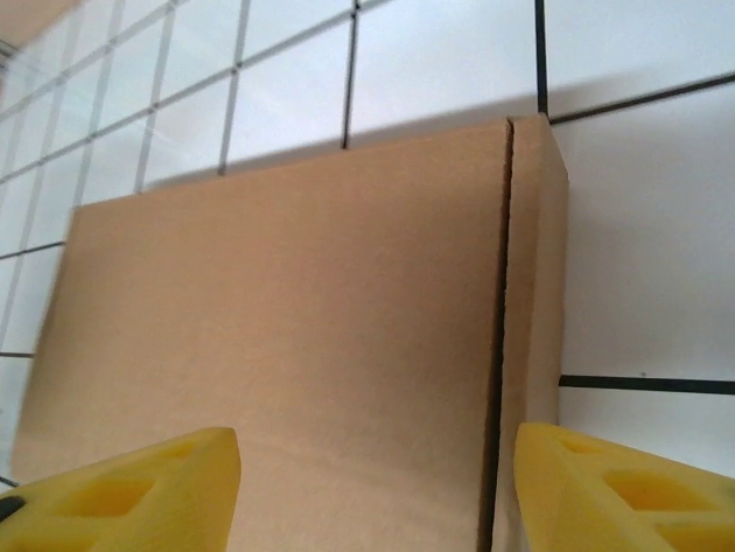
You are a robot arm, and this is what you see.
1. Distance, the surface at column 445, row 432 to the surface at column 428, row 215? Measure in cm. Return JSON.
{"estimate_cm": 6.4}
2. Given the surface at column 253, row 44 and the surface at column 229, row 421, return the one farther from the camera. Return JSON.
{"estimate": "surface at column 253, row 44"}
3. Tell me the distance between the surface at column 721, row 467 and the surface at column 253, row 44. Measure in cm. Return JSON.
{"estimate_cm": 32.9}
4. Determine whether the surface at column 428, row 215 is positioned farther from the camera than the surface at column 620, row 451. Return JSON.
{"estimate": true}
